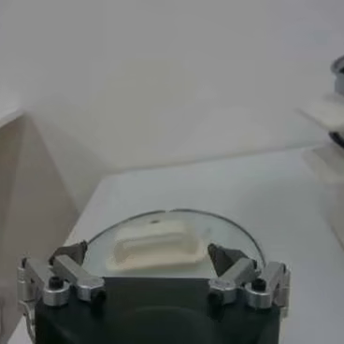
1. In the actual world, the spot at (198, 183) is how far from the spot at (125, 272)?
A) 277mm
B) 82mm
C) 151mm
A
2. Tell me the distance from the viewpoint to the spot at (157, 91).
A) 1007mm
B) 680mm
B
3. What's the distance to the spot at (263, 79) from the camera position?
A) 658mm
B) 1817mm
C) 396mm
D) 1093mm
A
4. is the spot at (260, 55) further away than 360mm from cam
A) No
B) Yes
B
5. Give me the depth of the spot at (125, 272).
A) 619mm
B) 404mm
B
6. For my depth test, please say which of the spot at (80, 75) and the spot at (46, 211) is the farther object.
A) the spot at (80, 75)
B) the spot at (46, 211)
B
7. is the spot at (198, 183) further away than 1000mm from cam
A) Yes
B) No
B
